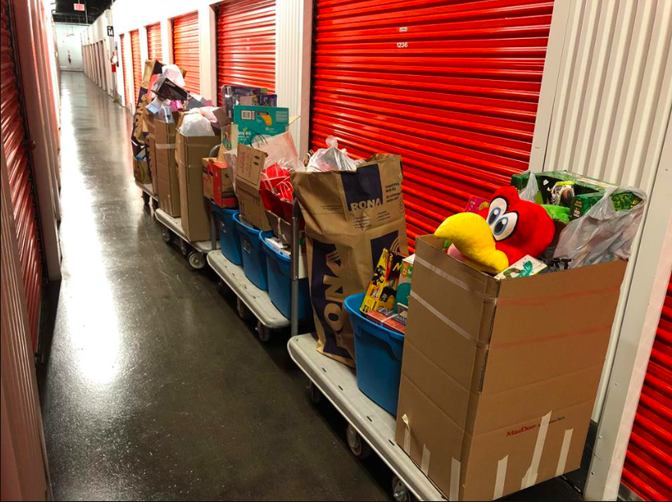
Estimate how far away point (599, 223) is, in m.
1.451
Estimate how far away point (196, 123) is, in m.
3.844
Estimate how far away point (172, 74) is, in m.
5.039
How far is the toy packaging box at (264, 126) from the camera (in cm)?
351.4
